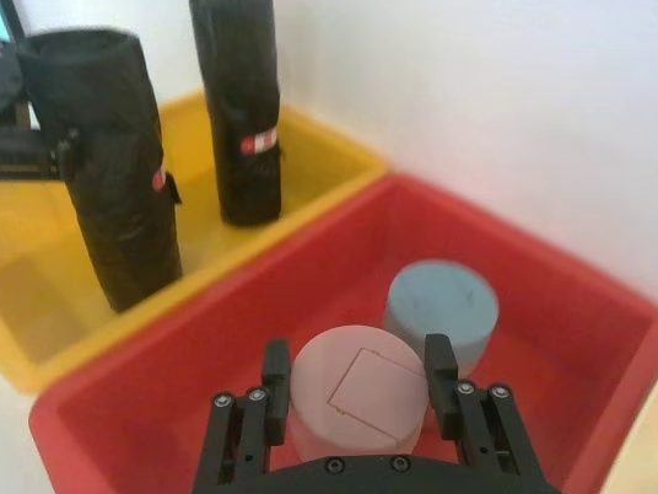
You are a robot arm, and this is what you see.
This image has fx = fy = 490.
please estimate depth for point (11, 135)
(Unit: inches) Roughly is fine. About 7 in.
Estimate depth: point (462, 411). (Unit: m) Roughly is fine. 0.13 m from the camera.
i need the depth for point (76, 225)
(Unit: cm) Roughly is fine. Looks like 35 cm.
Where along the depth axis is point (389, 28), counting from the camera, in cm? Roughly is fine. It's roughly 28 cm from the lens.
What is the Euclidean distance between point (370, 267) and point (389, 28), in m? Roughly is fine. About 0.15 m, straight-line.
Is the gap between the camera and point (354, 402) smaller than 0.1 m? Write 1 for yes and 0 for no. 0
